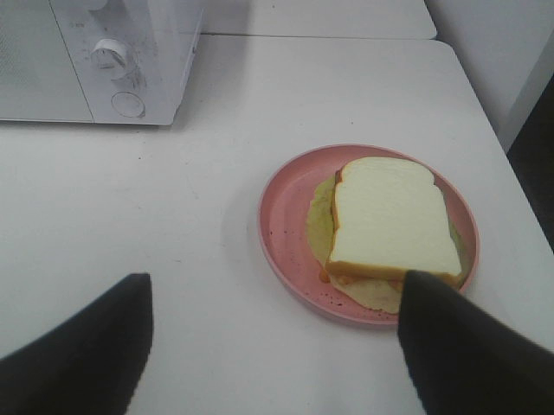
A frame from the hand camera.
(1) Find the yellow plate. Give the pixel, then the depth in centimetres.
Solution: The camera can't see the yellow plate from here.
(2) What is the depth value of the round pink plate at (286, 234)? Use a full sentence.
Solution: Along the camera's viewing axis, the round pink plate at (286, 234) is 42.6 centimetres out.
